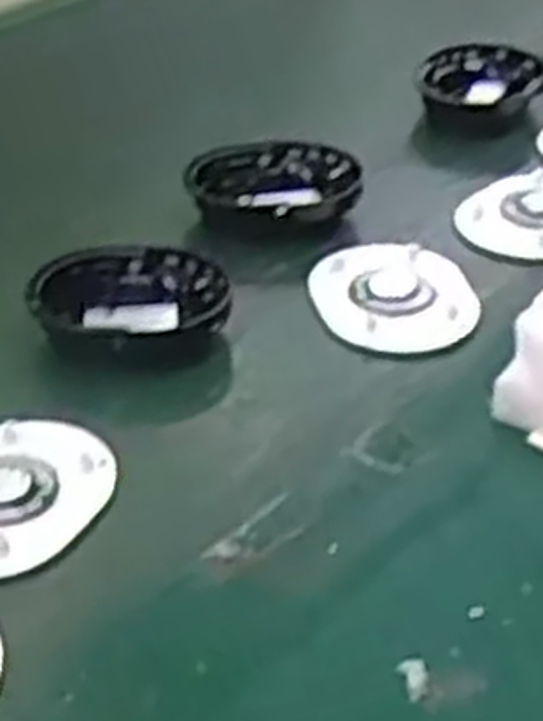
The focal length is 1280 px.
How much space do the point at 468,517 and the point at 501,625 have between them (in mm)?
54

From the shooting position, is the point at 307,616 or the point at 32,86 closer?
the point at 307,616

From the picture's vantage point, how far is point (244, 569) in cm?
44.5

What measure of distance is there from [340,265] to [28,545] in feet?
0.755

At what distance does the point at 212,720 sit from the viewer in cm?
39.2

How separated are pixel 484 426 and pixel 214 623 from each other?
15.0cm

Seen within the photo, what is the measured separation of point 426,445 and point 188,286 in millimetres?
151

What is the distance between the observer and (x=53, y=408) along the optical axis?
53.6 centimetres

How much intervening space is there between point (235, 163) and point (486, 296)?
0.159 metres

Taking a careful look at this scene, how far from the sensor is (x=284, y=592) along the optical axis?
439 millimetres

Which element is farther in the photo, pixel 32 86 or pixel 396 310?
pixel 32 86

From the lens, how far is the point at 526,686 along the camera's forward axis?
41.1 centimetres

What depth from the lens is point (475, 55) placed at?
792 millimetres

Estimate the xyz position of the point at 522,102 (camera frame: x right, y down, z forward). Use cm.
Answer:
(14.3, -14.8, 74.4)

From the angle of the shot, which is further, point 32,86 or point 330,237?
point 32,86

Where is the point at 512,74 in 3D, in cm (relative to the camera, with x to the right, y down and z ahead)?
(14.5, -17.3, 78.6)

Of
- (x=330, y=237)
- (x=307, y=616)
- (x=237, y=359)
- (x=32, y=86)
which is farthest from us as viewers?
(x=32, y=86)

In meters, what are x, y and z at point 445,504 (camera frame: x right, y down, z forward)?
(0.064, 0.053, 0.480)

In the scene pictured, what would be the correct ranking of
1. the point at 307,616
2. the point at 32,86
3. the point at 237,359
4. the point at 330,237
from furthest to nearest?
the point at 32,86 → the point at 330,237 → the point at 237,359 → the point at 307,616

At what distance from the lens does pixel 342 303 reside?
59.6cm

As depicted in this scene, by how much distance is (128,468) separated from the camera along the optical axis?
0.495m

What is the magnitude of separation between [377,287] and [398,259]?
27 mm

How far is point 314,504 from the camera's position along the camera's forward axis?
47.2cm
